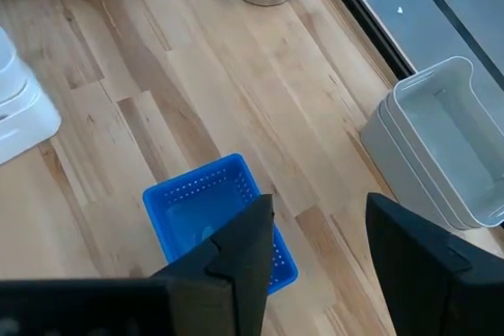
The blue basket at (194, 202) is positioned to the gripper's left.
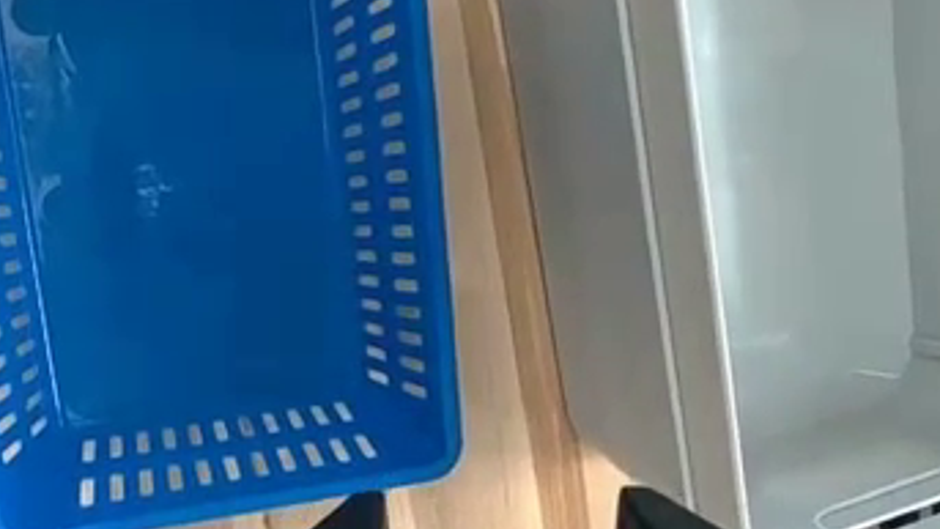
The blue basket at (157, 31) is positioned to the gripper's left.
